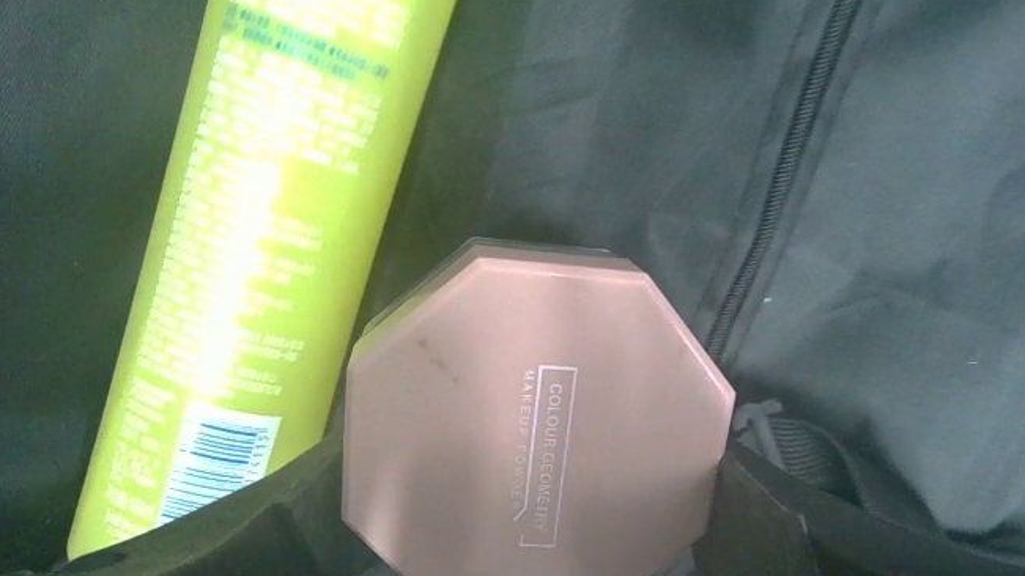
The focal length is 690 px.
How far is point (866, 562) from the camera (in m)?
0.070
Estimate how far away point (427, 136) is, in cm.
14.6
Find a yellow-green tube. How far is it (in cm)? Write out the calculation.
Location: (323, 33)
Opposite edges: (152, 231), (362, 285)
Span in the image = √((362 − 152)² + (285 − 231)²) = 217 px
Actual span ≈ 4.1 cm
Distance = focal length × actual span ÷ span in the image = 690 × 4.1 ÷ 217 = 13.0 cm
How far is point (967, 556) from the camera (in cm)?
7.3
